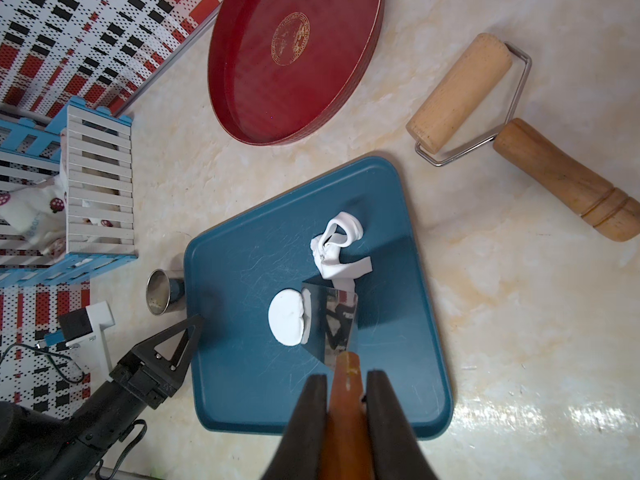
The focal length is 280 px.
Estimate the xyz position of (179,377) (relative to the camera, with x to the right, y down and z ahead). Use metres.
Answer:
(-0.163, 0.151, 0.340)

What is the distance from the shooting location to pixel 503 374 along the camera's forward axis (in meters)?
0.22

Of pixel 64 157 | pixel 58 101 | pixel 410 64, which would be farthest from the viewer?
pixel 58 101

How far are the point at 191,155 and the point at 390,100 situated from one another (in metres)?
0.37

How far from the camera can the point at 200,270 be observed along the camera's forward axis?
0.47 metres

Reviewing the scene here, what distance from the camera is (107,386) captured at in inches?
13.56

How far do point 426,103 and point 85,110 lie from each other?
2.182 ft

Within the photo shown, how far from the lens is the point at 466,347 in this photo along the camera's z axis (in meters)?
0.24

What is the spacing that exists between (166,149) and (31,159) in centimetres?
40.5

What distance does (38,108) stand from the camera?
71.3cm

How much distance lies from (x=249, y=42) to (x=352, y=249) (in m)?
0.36

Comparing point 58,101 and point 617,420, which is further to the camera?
point 58,101

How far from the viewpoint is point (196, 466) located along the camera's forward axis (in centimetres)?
44.1

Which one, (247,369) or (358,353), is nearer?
(358,353)

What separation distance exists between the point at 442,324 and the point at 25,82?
3.054 ft

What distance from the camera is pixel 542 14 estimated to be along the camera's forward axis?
0.740ft

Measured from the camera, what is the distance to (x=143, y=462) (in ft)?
1.72

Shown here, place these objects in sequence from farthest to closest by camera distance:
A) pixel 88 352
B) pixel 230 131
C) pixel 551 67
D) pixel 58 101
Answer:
pixel 58 101 → pixel 230 131 → pixel 88 352 → pixel 551 67

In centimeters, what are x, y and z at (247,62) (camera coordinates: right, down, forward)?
(-11.2, -26.1, 44.2)

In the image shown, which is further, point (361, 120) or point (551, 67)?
point (361, 120)

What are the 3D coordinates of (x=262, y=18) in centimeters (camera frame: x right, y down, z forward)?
(-8.6, -31.8, 42.8)

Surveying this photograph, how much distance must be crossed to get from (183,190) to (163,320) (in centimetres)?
22.1

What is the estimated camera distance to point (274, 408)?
35.7 centimetres
